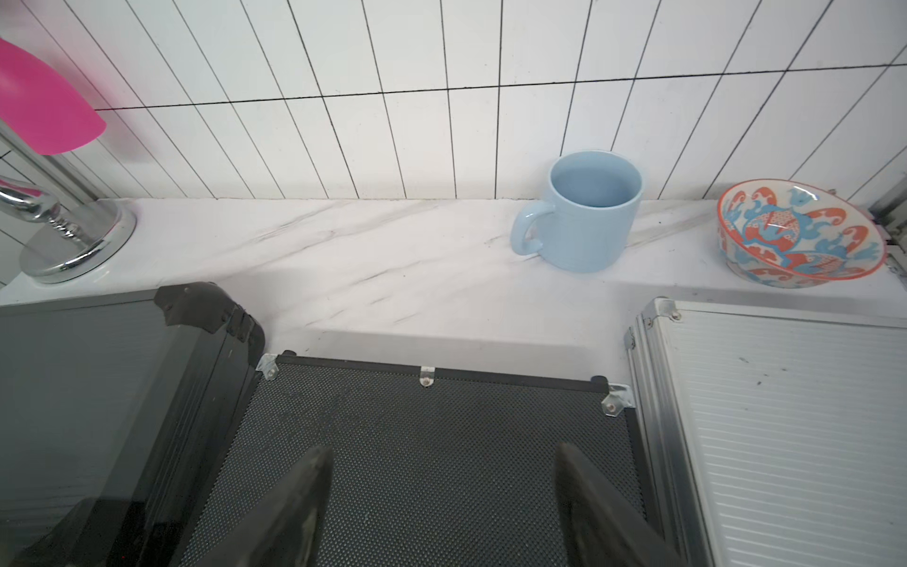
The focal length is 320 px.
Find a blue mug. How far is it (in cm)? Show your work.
Position in the image: (584, 213)
Opposite edges: (543, 196), (631, 226)
Apparent size = √((631 - 543)² + (226 - 196)²) = 93 px
Actual size ≈ 9.1 cm
Distance = focal length × actual size / apparent size = 320 × 9.1 / 93 = 31.3 cm
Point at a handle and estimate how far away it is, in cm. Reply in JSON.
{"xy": [524, 246], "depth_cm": 35.8}
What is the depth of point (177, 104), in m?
0.421
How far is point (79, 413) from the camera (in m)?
0.252
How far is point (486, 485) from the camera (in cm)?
20.4
